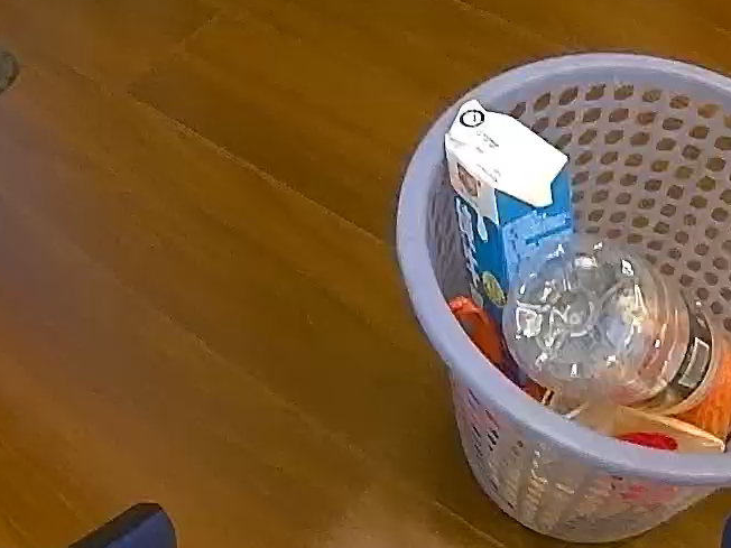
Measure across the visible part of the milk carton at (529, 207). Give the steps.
True span: about 5.2 cm
Edges: (457, 221), (570, 200)
Span in pixels = sqrt((570 - 457)^2 + (221 - 200)^2) = 115 px
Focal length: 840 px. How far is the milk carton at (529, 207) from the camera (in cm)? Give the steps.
Distance = focal length * true span / span in pixels = 840 * 5.2 / 115 = 38.0 cm
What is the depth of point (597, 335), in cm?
33.9
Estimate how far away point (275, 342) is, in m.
0.57
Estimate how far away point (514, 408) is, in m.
0.31
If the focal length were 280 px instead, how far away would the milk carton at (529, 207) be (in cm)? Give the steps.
Distance = focal length * true span / span in pixels = 280 * 5.2 / 115 = 12.7 cm
